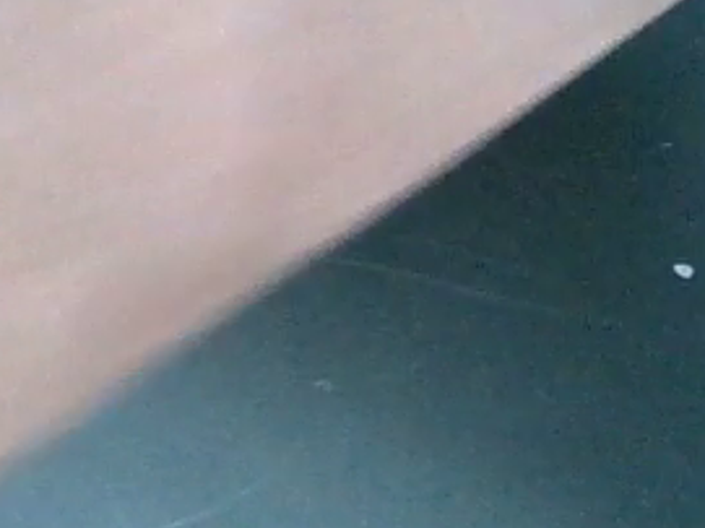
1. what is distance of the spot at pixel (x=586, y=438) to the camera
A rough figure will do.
0.27 metres, roughly.
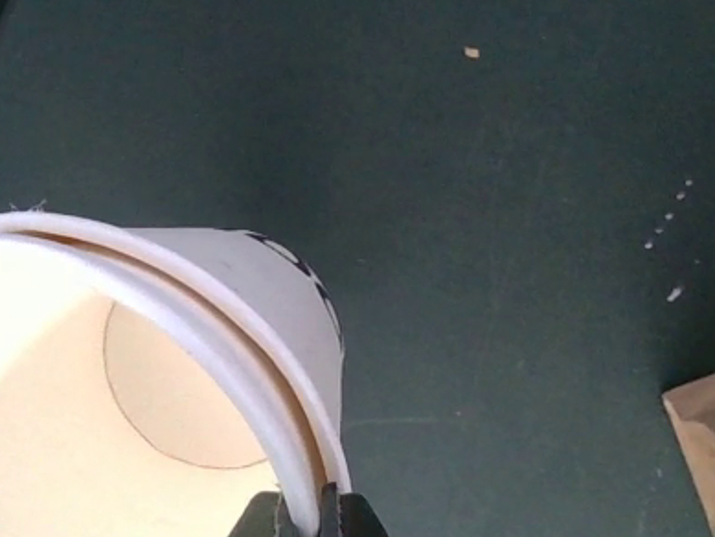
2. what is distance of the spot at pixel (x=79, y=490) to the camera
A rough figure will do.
0.15 metres, roughly.
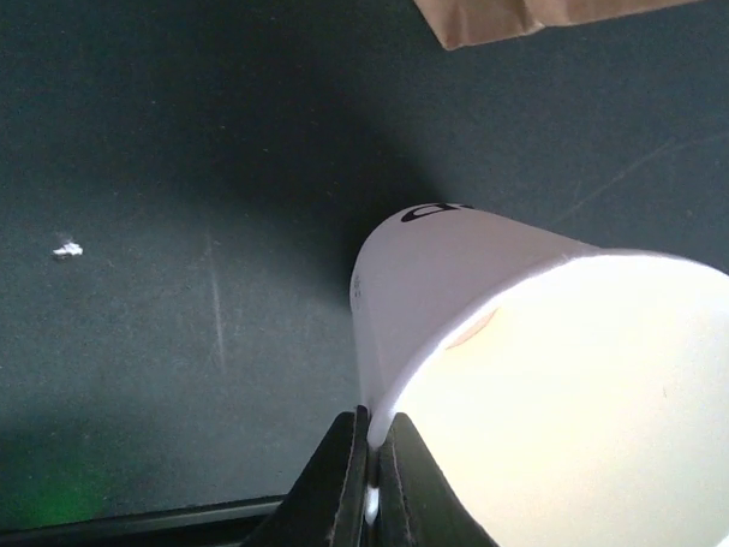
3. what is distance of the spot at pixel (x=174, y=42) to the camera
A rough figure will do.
0.15 metres, roughly.
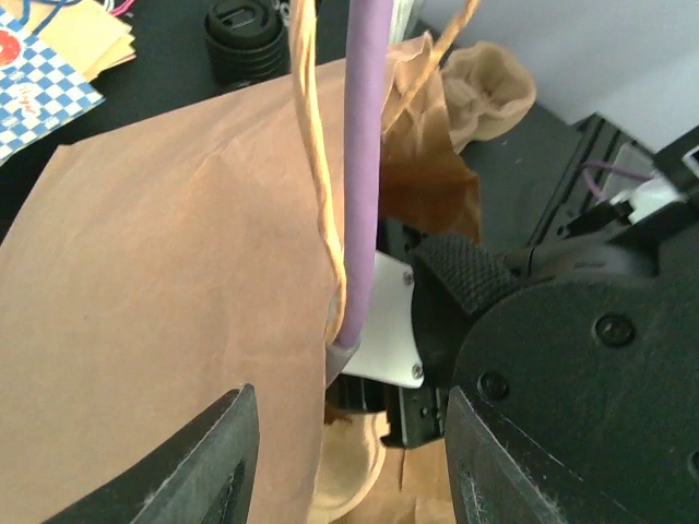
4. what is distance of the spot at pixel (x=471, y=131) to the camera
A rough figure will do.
0.47 metres, roughly.
